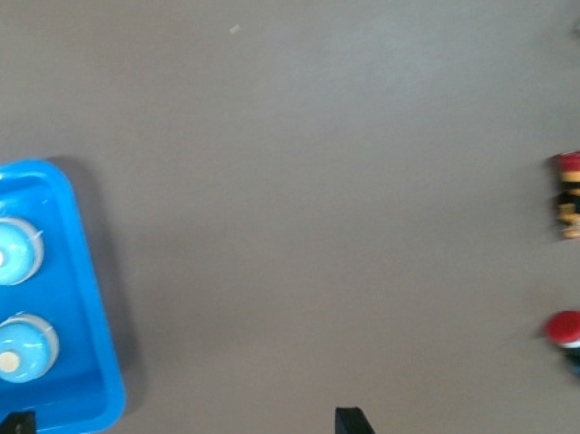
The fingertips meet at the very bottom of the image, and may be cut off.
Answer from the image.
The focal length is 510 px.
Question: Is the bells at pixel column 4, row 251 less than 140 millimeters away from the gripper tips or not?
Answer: nope

